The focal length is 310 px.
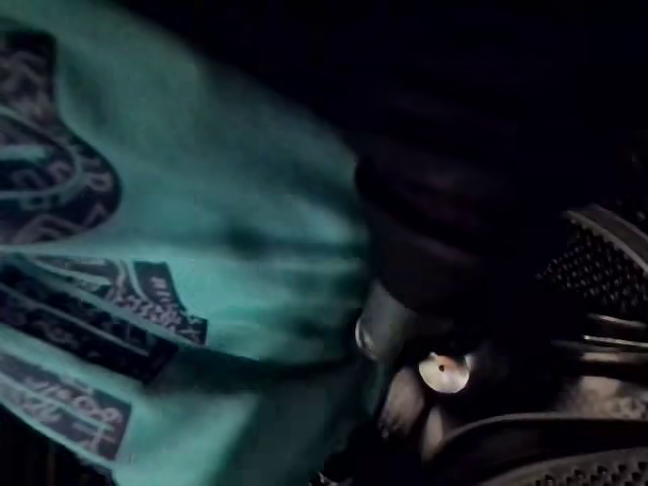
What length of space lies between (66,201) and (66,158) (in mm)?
10

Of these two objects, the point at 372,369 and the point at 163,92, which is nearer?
the point at 163,92

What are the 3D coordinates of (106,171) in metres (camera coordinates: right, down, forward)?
(-0.054, -0.019, 0.074)

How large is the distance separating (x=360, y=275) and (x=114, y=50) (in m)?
0.08

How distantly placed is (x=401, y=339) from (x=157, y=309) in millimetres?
76

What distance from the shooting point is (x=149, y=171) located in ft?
0.24

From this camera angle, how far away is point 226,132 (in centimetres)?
7.0

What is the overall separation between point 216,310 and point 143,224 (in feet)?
0.10

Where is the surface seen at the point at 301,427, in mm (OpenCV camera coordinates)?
(-11, 63, 109)

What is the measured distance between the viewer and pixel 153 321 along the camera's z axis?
0.09m

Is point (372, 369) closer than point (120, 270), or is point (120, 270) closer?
point (120, 270)

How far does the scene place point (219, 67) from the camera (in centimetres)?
6.5

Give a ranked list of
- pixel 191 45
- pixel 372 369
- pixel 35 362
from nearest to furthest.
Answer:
pixel 191 45 → pixel 35 362 → pixel 372 369

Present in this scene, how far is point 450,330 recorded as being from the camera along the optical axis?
10.2 cm

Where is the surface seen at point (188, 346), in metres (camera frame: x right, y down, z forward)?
(-0.044, 0.029, 0.094)

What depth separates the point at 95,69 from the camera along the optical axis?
2.50 inches

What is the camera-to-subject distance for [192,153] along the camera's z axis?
0.235 feet

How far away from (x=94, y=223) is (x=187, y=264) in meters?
0.02

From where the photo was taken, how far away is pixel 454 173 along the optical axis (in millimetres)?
65

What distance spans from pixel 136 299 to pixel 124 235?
20 millimetres

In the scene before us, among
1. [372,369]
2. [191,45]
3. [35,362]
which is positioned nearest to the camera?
[191,45]

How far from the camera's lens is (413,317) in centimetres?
9.6
